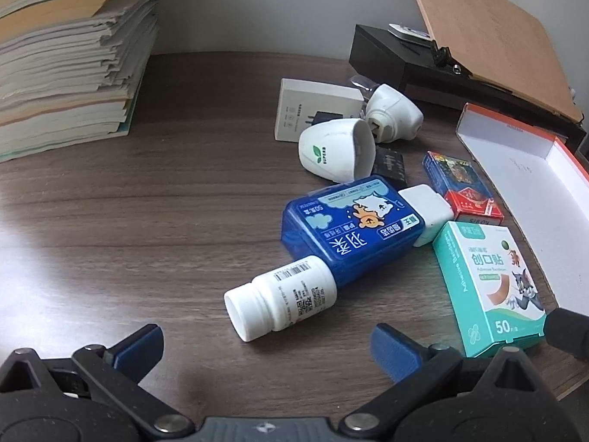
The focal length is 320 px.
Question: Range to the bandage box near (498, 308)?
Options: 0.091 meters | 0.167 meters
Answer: 0.167 meters

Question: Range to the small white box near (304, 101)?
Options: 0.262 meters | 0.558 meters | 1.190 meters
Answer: 0.262 meters

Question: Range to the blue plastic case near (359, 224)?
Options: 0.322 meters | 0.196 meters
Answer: 0.196 meters

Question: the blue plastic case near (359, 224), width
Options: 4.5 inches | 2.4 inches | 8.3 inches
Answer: 2.4 inches

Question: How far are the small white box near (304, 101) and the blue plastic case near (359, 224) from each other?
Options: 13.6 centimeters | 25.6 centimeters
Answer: 13.6 centimeters

